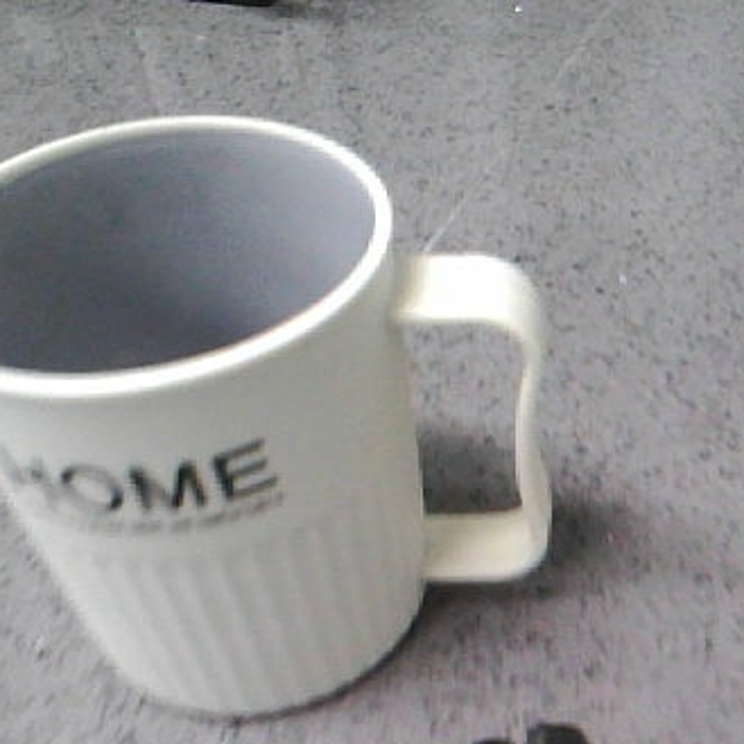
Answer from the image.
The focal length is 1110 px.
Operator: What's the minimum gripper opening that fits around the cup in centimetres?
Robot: 8.3 cm
